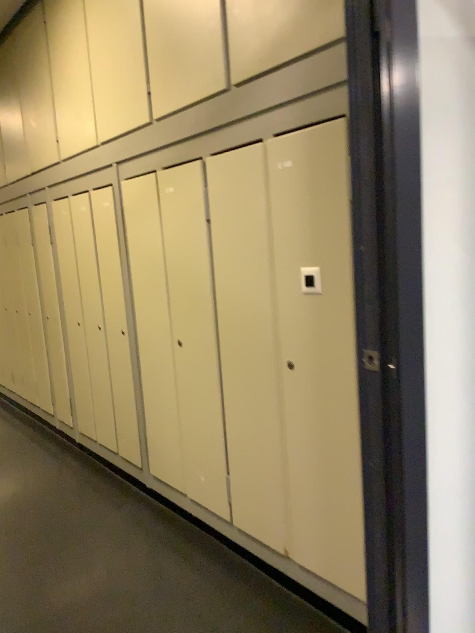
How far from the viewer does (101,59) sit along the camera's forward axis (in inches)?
106

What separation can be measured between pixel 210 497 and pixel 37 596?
0.82m

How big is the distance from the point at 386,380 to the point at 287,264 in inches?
24.0

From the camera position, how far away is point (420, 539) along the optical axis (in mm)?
1349

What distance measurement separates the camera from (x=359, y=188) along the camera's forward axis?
137 cm

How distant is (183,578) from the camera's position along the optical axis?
2.26 metres

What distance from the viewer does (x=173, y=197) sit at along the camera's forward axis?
92.7 inches

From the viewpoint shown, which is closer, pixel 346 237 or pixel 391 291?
pixel 391 291

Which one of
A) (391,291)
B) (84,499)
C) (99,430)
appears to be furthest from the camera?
(99,430)

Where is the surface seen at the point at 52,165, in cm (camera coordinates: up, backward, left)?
(95, -347, 122)

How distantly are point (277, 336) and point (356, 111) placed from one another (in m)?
0.86

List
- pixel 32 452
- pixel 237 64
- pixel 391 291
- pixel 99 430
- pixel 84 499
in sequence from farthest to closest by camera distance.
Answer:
pixel 32 452
pixel 99 430
pixel 84 499
pixel 237 64
pixel 391 291

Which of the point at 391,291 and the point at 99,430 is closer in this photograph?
the point at 391,291

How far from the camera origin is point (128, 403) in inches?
118

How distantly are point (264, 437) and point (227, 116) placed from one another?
1.25 metres

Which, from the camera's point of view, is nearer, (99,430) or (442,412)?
(442,412)

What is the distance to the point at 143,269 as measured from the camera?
8.72 ft

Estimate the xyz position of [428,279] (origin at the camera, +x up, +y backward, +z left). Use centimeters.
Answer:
(8, -141, -51)

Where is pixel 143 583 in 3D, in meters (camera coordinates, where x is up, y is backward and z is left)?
(-1.17, -2.24, 0.40)

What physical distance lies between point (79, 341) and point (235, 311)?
1.74 meters

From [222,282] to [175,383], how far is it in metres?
0.68

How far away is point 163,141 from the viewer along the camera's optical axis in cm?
238

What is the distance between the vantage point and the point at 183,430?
2.57 meters
